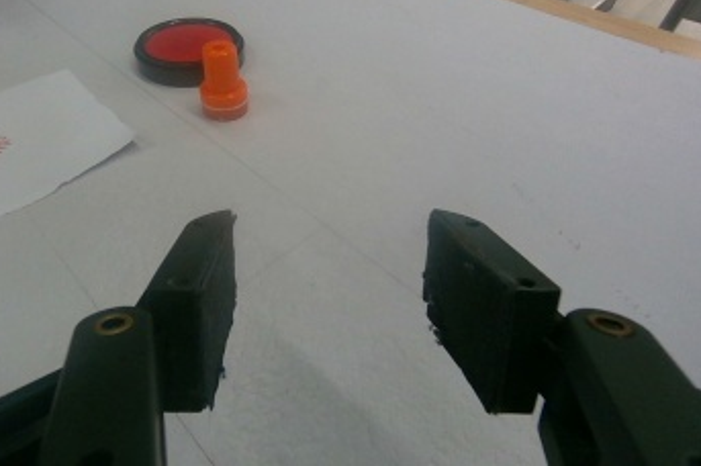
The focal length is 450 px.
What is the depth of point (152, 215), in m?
0.20
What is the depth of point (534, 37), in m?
0.32
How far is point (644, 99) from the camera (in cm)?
26.5
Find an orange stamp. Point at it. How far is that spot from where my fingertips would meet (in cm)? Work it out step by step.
Where the fingertips would meet: pixel (326, 246), depth ≈ 11.2 cm
Orange stamp: pixel (223, 82), depth ≈ 23.4 cm
Forward = object depth − fingertip depth = 23.4 − 11.2 = 12.2 cm
Right of the fingertips ≈ -4.4 cm
Down from the fingertips ≈ -7.9 cm
Straight-line distance = √(forward² + right² + down²) = √(12.2² + (-4.4)² + (-7.9)²) = 15.2 cm
